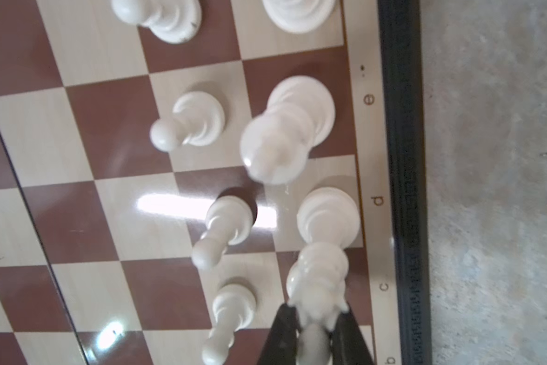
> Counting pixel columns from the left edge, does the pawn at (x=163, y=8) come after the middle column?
no
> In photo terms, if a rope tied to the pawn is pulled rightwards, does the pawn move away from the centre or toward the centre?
toward the centre
